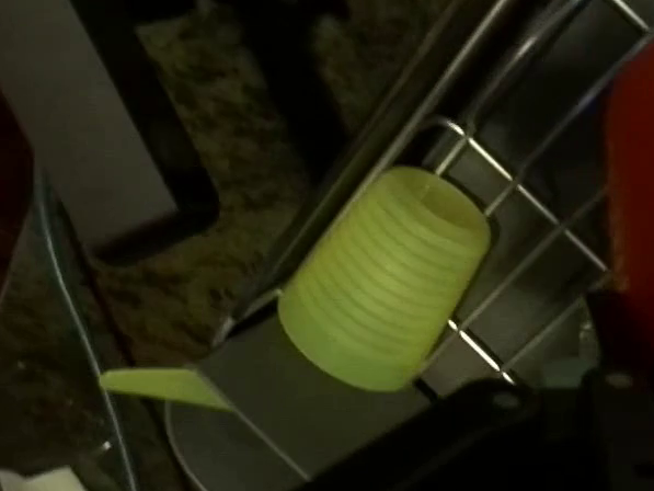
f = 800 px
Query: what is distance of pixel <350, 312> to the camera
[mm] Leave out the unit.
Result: 353
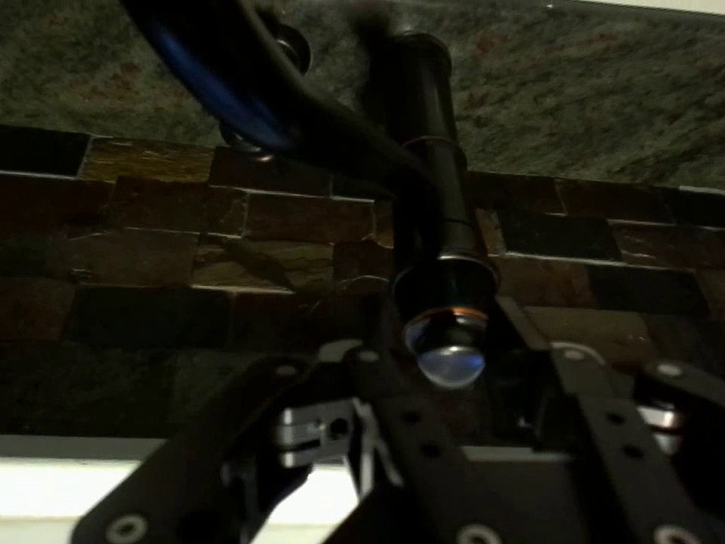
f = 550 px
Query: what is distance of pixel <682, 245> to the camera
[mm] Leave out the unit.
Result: 475
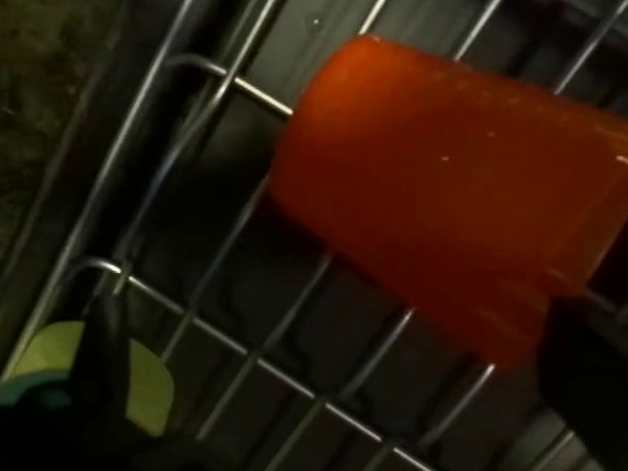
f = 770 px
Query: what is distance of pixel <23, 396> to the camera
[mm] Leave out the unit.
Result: 110
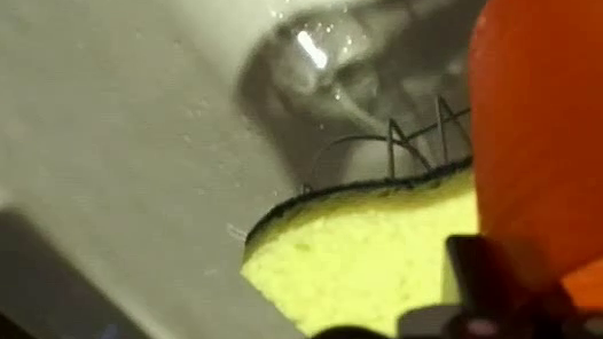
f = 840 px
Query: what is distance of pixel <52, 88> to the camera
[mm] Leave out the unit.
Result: 310
